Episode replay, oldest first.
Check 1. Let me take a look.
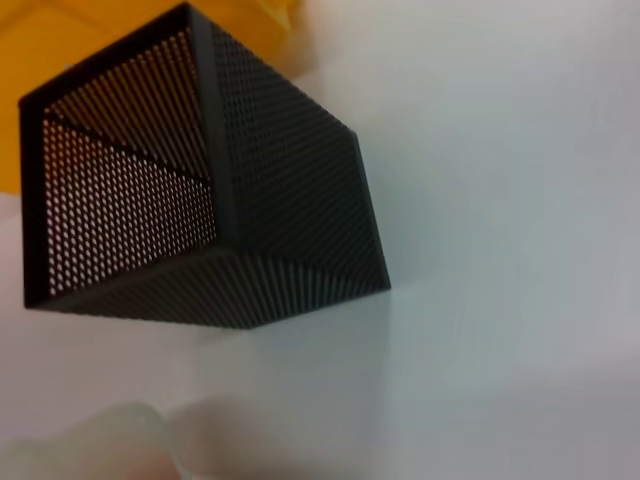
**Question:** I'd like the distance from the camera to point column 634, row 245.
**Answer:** roughly 8.0 inches

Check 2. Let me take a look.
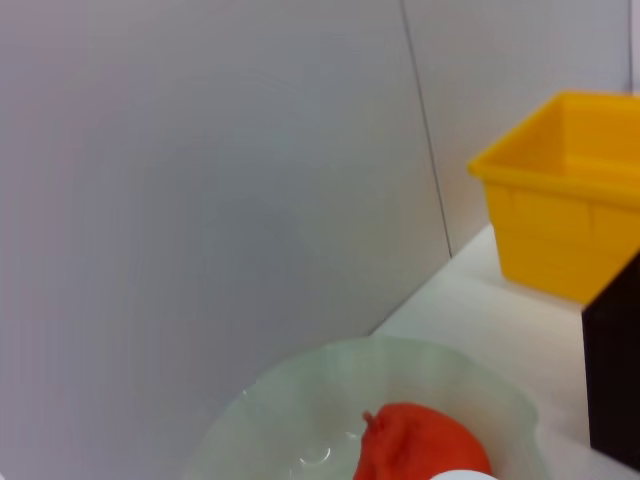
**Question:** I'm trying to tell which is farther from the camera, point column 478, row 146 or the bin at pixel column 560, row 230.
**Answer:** point column 478, row 146

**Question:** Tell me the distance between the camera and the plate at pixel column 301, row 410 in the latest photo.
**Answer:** roughly 17.0 inches

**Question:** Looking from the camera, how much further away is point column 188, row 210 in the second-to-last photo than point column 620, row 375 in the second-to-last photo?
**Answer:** roughly 2.0 inches

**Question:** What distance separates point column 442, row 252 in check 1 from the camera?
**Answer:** roughly 9.2 inches

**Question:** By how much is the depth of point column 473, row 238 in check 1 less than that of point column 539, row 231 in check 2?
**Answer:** 9.4 inches

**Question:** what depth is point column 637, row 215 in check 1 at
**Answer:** roughly 8.0 inches

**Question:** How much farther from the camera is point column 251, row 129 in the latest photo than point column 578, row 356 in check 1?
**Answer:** 7.9 inches

